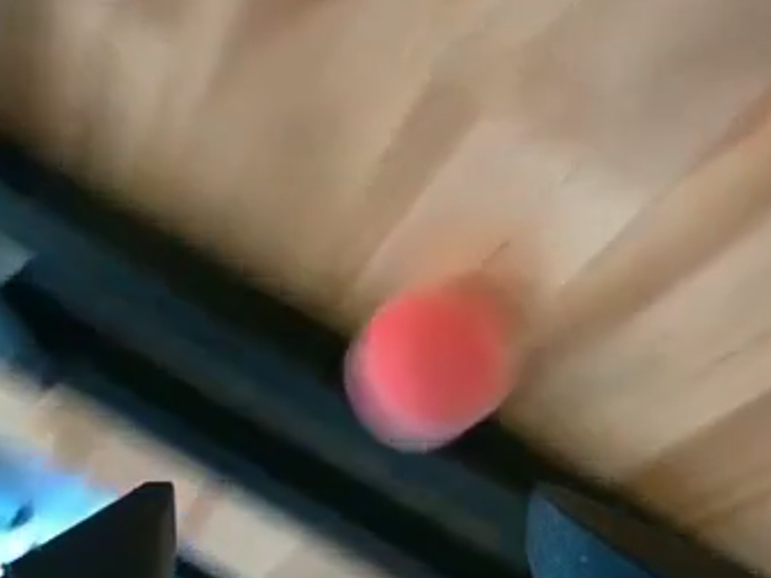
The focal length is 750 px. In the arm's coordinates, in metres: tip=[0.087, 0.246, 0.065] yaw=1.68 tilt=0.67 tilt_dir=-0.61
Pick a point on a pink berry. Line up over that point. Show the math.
Pink berry: at (427, 361)
Spot straight below the gripper: (489, 265)
Error right in the image ≈ -0.004 m
Error up in the image ≈ -0.011 m
Image right, in the arm's axes = (cos(yaw), sin(yaw)) = (cos(1.68), sin(1.68)) = (-0.109, 0.994)
Image up, in the arm's axes = (-sin(yaw), cos(yaw)) = (-0.994, -0.109)
Move = error right × image right + error up × image up = -0.004 × (-0.109, 0.994) + (-0.011) × (-0.994, -0.109) = (0.011, -0.003) m
New position = tip + move = (0.087, 0.246) + (0.011, -0.003) = (0.098, 0.243) m
Distance to move = √(0.011² + (-0.003)²) = 0.011 m
Lined up before the move (within 0.02 m)? 0.011 < 0.02, so yes
